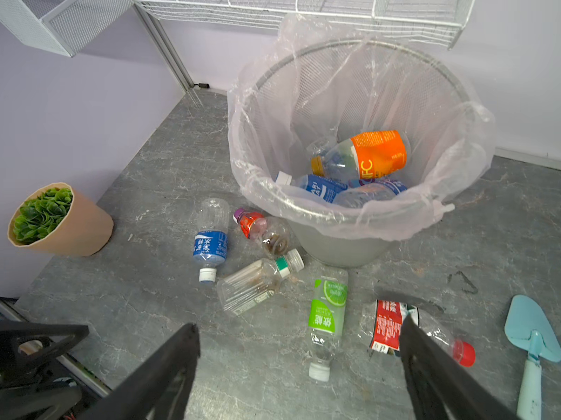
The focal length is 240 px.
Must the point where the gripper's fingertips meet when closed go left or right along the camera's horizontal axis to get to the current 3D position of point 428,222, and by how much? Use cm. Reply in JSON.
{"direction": "right", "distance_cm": 13.3}

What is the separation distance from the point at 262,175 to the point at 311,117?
0.190m

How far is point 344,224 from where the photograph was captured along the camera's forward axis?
8.35 inches

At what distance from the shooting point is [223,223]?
20.57 inches

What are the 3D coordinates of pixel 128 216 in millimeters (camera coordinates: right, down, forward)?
(-385, 14, 636)

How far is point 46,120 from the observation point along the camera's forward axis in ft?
1.922

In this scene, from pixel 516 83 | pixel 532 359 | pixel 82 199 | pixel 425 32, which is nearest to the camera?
pixel 425 32

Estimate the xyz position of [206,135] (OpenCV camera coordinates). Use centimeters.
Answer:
(-21.3, -20.6, 70.5)

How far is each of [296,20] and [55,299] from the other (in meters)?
0.727

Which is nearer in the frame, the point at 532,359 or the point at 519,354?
the point at 532,359

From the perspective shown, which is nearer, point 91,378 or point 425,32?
point 425,32

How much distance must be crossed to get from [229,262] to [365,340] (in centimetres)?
30.3

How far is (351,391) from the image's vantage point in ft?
1.257

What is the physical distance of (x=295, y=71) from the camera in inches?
12.93

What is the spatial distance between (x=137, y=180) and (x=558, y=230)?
3.163 feet

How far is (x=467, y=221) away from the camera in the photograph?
0.448m

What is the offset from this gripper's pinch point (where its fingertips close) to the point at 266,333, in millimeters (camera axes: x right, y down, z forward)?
(-31, 167, 353)

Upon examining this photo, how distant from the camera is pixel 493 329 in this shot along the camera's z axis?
370 millimetres

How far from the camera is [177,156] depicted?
69.3cm

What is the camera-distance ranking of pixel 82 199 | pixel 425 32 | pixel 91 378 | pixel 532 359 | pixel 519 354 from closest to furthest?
pixel 425 32, pixel 532 359, pixel 519 354, pixel 91 378, pixel 82 199

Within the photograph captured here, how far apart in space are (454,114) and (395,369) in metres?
0.371

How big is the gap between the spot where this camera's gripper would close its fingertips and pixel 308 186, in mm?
273

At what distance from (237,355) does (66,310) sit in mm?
406

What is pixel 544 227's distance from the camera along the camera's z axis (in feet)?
1.354

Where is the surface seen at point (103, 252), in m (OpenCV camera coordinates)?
(-0.421, 0.094, 0.605)

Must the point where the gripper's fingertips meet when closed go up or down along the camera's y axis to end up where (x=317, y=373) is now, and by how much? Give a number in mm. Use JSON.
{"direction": "down", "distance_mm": 189}

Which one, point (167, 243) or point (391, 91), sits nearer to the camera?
point (391, 91)
